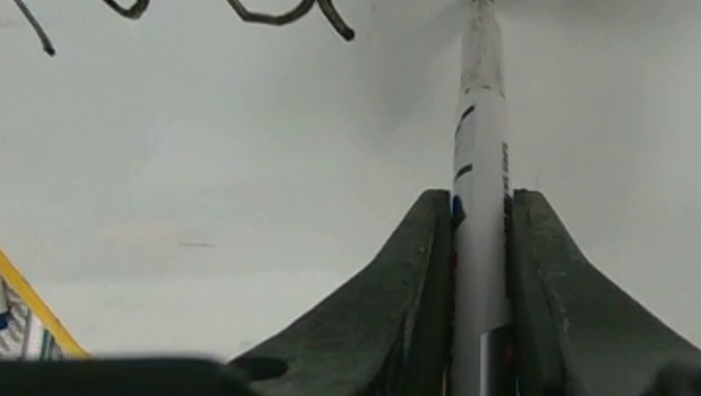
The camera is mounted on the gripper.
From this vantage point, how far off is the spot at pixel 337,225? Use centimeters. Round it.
26 cm.

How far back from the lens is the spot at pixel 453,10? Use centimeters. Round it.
Close to 18 cm.

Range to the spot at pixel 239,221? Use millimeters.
I'd say 260 mm.

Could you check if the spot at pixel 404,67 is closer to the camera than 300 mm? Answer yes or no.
Yes.

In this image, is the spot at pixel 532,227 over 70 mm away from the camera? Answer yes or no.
Yes.

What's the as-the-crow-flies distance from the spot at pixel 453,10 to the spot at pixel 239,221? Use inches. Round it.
~4 in

